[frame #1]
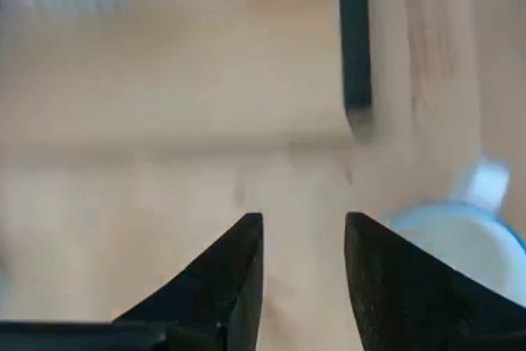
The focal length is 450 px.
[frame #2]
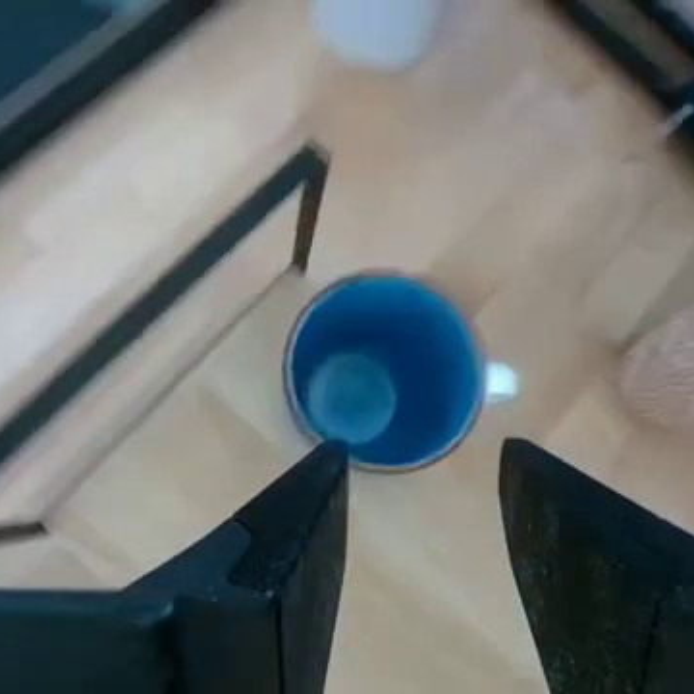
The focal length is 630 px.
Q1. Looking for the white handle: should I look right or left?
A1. Right

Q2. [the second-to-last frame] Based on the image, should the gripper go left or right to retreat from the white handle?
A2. Left

